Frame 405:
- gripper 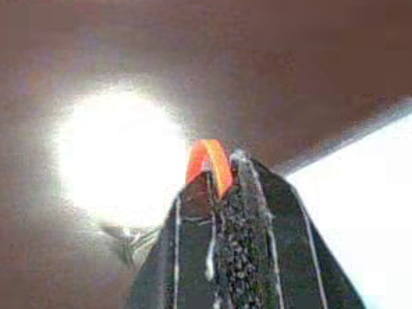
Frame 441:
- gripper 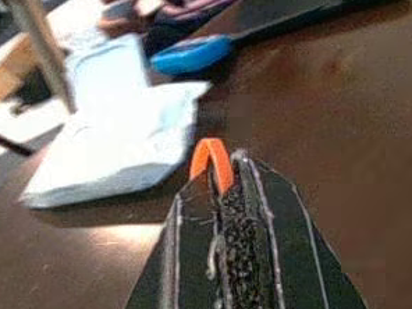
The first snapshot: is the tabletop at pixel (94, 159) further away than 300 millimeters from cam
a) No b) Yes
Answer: a)
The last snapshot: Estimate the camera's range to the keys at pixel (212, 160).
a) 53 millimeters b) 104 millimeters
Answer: b)
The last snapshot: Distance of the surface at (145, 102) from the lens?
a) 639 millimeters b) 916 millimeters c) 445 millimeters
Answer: c)
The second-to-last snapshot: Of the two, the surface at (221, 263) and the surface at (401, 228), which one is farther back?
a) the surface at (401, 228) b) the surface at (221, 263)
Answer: a)
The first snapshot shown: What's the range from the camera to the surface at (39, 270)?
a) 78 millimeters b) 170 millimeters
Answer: b)
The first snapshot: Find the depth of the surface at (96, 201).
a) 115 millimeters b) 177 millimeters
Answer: b)
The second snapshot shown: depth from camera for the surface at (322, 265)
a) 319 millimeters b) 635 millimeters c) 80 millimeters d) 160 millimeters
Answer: c)
